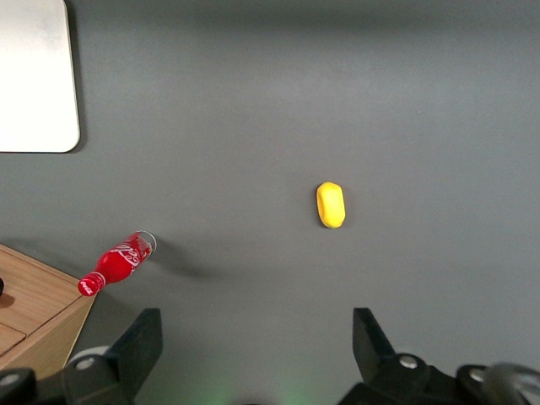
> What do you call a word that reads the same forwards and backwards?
It is called a palindrome.
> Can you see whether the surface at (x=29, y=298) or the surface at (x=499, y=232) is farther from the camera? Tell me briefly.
The surface at (x=499, y=232), by depth.
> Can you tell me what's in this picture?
A gray surface seen from above holds a small red bottle, a yellow rounded object, part of a wooden box and a pale flat panel, with black gripper parts along the bottom edge.
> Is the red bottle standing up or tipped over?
Tipped over on its side
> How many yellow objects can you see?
There is one yellow object.
